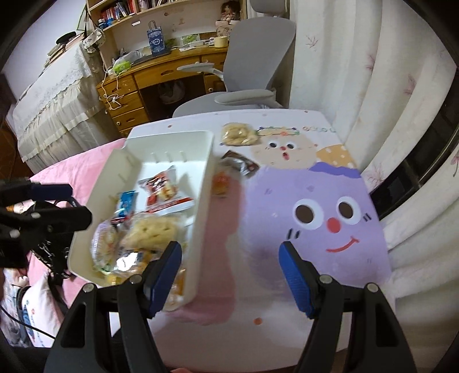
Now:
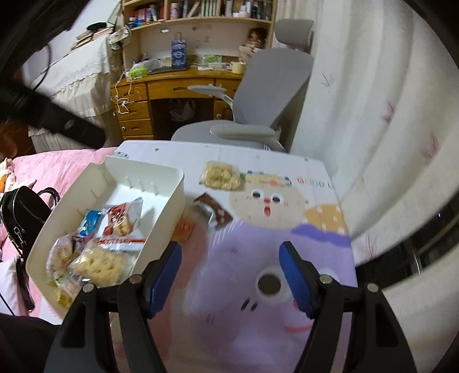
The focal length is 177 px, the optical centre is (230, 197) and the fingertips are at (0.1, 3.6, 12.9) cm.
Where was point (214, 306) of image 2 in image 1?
[265, 241]
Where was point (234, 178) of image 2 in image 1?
[251, 134]
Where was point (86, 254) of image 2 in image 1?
[138, 225]
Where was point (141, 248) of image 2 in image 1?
[190, 203]
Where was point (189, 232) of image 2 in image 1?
[226, 184]
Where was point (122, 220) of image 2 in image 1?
[164, 185]
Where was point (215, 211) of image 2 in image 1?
[244, 161]
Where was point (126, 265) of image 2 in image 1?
[181, 222]
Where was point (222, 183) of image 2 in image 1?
[242, 140]
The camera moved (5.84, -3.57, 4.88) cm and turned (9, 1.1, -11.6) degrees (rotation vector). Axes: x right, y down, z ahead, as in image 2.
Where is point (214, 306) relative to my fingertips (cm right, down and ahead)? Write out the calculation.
In image 1: (265, 241)
Lens distortion: too large to triangulate
Depth ~ 23.5 cm
Right of the camera ~ -2.5 cm
Down from the camera ~ 16.8 cm
From the fingertips = (right, down, depth) - fingertips = (-2.5, 16.8, 23.5) - (0.1, 3.6, 12.9) = (-2.6, 13.2, 10.6) cm
Between the fingers? no
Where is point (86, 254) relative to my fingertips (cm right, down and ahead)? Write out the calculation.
In image 1: (138, 225)
Lens distortion: too large to triangulate
Depth ~ 19.1 cm
Right of the camera ~ -21.9 cm
Down from the camera ~ 8.7 cm
From the fingertips = (right, down, depth) - fingertips = (-21.9, 8.7, 19.1) - (0.1, 3.6, 12.9) = (-22.0, 5.1, 6.2) cm
Between the fingers? no
